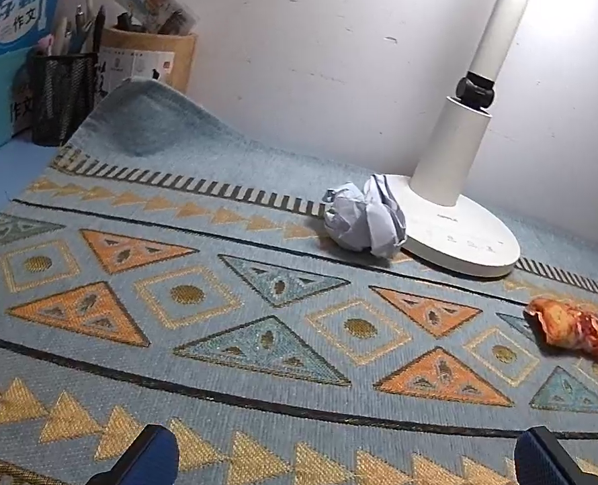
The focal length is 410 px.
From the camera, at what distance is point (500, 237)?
35.0cm

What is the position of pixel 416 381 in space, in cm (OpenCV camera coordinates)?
(6.1, 7.2, 20.0)

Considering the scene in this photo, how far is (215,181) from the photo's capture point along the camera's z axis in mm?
350

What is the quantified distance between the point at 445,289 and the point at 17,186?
1.146 ft

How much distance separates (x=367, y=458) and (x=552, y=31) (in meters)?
0.45

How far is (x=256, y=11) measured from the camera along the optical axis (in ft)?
1.21

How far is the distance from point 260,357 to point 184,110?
0.26 meters

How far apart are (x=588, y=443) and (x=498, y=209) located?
32.0cm

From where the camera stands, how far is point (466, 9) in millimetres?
348

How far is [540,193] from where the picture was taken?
434 millimetres

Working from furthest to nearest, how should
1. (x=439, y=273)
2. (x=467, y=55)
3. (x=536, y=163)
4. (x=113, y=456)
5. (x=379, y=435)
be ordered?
(x=536, y=163), (x=467, y=55), (x=439, y=273), (x=379, y=435), (x=113, y=456)

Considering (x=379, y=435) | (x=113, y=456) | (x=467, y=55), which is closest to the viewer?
(x=113, y=456)

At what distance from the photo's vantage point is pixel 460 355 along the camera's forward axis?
224 mm

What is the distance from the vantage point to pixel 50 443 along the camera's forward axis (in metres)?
0.13

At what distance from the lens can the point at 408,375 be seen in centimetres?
20.2

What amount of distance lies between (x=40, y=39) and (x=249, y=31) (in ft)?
0.72

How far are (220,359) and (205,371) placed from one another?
1.0 cm

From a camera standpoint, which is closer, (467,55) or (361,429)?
(361,429)

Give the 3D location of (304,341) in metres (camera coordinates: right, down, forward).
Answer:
(0.002, 0.051, 0.209)

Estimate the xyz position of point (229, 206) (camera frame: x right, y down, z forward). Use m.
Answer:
(-0.053, -0.029, 0.316)

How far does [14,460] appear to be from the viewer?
116 mm

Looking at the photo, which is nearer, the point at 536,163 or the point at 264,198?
the point at 264,198

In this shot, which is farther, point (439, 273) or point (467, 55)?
point (467, 55)
